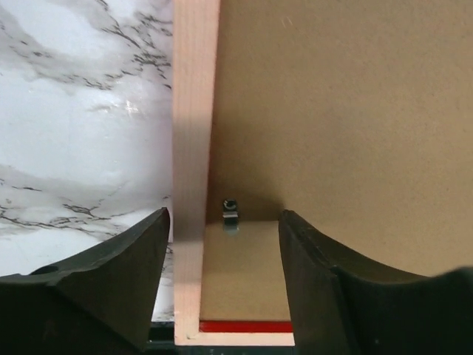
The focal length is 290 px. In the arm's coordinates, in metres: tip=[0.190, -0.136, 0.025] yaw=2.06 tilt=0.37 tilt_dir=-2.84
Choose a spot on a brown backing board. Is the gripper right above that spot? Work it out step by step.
Brown backing board: pixel (342, 125)
Spot straight below the gripper: (225, 209)
Gap right in the picture ≈ 0.057 m
Gap up in the picture ≈ 0.046 m
Picture right, in the arm's axes = (cos(yaw), sin(yaw)) = (cos(2.06), sin(2.06)) = (-0.470, 0.883)
Picture up, in the arm's axes = (-sin(yaw), cos(yaw)) = (-0.883, -0.470)
Move = gap right × picture right + gap up × picture up = 0.057 × (-0.470, 0.883) + 0.046 × (-0.883, -0.470) = (-0.067, 0.029) m
Target = tip + move = (0.190, -0.136) + (-0.067, 0.029) = (0.123, -0.107) m
Length of the move = √((-0.067)² + 0.029²) = 0.073 m
Lined up (within 0.02 m)? 0.073 ≥ 0.02, so no
